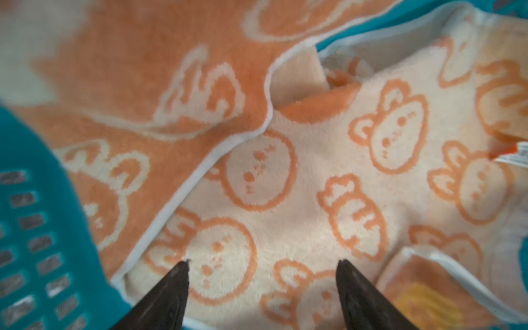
Operator: How far sideways must you move the gripper to be aligned with the orange towel at (285,186)? A rough figure will do.
Robot: 15 mm to the right
Operator: Based on the hand-eye camera, up or down to aim at the orange towel at (285,186)?
Robot: up
Operator: How far away from the viewer does the orange towel at (285,186) sit? A rough figure will do.
Robot: 112 mm
